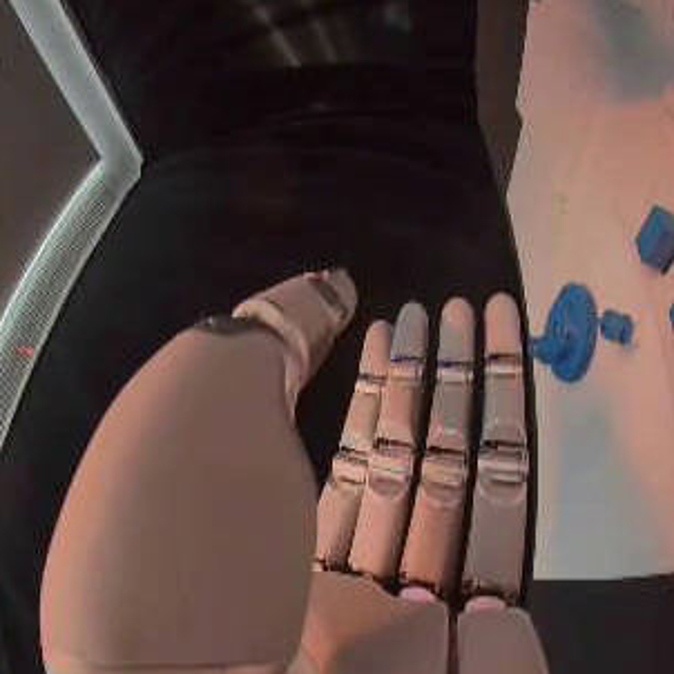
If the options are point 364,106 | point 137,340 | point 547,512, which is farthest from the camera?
point 364,106

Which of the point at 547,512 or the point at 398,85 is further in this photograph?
the point at 398,85

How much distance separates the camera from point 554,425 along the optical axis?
21.9 centimetres

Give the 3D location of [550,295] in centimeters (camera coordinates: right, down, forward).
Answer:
(20.5, -3.7, 25.1)

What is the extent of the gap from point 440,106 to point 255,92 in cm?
74.2

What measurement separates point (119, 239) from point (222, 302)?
0.76 m

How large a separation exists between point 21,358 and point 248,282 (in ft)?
3.65

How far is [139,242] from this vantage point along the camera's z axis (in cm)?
103.6

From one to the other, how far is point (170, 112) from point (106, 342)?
100.4 centimetres

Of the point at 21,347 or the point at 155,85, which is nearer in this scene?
the point at 21,347

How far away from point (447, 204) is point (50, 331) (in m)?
1.60

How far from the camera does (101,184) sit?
1.13 m

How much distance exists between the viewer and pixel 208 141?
4.079 ft

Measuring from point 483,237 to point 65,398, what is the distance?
55.18 inches

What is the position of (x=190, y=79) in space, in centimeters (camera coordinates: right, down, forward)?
(-62.1, -98.7, 110.6)

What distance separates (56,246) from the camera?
959 millimetres

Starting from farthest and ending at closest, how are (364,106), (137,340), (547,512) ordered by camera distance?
1. (364,106)
2. (137,340)
3. (547,512)

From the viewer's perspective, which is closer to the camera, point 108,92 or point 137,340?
point 137,340

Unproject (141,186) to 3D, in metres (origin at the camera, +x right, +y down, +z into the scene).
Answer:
(-0.956, -0.653, 1.251)

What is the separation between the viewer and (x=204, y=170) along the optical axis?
1.13 meters

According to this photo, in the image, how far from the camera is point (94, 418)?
720 millimetres

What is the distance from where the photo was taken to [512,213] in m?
0.36

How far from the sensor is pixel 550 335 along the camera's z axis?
8.52 inches
